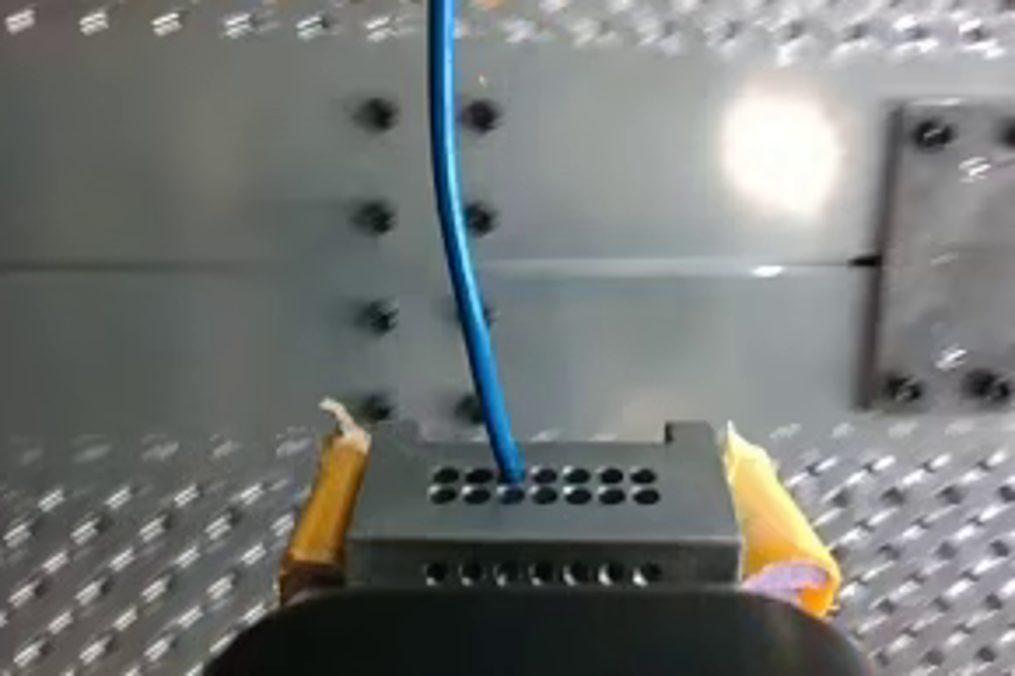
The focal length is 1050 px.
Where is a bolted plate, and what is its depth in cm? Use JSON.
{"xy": [957, 257], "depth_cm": 33.7}
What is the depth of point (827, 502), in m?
0.357
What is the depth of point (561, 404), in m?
0.338
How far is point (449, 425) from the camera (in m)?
0.336
